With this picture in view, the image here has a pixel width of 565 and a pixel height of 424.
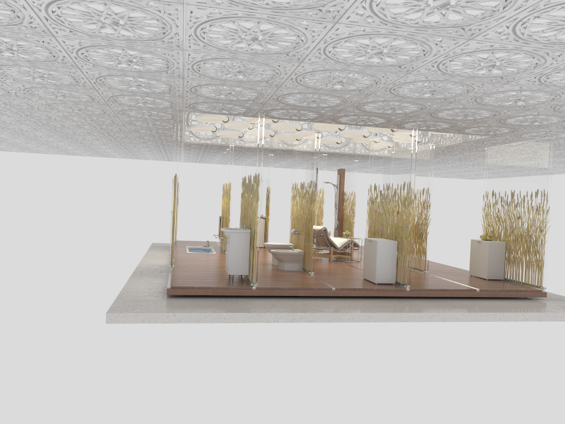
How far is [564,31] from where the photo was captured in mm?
4009

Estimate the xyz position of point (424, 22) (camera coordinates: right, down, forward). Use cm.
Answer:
(116, -154, 398)

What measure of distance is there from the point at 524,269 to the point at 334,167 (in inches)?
449

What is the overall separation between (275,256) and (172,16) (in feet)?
19.2

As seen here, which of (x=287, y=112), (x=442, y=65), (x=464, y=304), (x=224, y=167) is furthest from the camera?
(x=224, y=167)

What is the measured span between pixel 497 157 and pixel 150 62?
7.12m

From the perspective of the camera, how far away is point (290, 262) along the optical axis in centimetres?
936

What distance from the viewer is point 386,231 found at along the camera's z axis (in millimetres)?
8675

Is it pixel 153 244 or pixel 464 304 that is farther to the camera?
pixel 153 244

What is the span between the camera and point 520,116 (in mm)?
7629

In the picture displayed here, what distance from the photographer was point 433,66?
5207 millimetres

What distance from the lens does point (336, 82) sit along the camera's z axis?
6.06 meters

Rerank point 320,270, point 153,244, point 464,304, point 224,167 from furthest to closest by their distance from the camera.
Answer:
point 153,244 > point 224,167 > point 320,270 > point 464,304

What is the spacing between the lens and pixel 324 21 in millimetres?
4031

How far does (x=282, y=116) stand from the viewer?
8.53 meters

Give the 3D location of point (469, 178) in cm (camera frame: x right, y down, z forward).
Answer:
(851, -154, 2224)

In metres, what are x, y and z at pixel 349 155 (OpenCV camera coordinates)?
(2.03, -1.69, 14.80)

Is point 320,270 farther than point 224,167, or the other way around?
point 224,167

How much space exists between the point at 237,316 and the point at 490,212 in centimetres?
605

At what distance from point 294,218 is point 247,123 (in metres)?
2.61

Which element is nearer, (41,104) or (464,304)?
(464,304)

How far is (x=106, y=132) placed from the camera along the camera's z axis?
1183 centimetres

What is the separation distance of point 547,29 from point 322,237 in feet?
24.3
